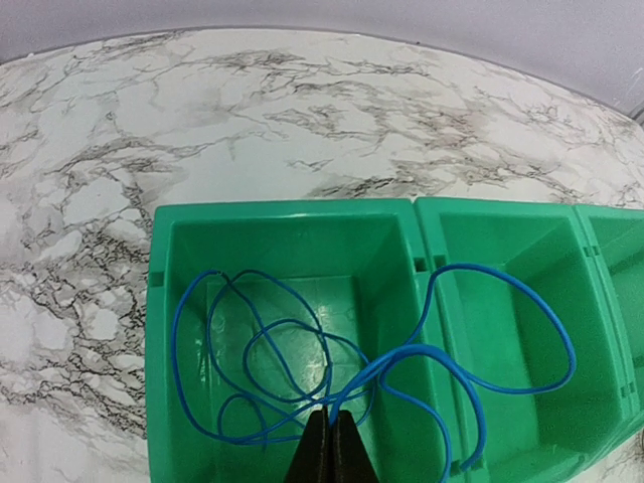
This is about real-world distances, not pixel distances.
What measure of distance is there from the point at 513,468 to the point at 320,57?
1.309 feet

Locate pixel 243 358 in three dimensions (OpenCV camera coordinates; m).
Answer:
(-0.050, 0.065, 0.188)

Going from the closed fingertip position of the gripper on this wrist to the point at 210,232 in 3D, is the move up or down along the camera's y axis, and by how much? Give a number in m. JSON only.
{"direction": "up", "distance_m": 0.060}

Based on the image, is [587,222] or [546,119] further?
[546,119]

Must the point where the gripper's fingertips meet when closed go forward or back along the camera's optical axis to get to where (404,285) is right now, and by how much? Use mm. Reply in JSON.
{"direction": "forward", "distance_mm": 57}

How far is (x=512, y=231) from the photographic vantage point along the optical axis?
0.19 m

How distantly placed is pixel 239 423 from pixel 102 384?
0.09 meters

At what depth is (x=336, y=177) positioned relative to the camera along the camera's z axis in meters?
0.26

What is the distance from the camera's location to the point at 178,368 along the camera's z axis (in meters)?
0.12

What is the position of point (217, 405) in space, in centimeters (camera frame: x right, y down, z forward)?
(-6.3, 9.0, 17.4)

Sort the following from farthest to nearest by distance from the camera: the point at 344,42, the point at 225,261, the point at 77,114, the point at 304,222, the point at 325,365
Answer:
the point at 344,42 > the point at 77,114 > the point at 325,365 > the point at 225,261 > the point at 304,222

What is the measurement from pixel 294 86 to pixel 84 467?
349mm

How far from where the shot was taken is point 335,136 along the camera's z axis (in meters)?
0.28

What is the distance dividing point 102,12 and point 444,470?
1.781 ft

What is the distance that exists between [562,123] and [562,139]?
42mm

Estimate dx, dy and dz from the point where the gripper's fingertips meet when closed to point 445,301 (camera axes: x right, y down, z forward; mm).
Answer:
(49, -30, 46)

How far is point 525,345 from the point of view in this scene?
0.22 metres

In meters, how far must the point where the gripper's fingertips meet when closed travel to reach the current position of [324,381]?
0.10

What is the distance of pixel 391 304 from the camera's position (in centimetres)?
16.7

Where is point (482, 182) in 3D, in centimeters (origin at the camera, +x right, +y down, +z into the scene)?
(13.9, -5.9, 28.2)

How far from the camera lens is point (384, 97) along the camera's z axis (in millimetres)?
309

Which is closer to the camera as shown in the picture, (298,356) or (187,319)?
(187,319)

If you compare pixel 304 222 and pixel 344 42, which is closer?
pixel 304 222

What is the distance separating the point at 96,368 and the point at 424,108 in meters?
0.35

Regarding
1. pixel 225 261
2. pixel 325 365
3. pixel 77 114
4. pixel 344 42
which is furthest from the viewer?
pixel 344 42

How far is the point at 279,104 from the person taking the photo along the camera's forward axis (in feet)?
0.93

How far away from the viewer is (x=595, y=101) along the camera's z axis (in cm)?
43.5
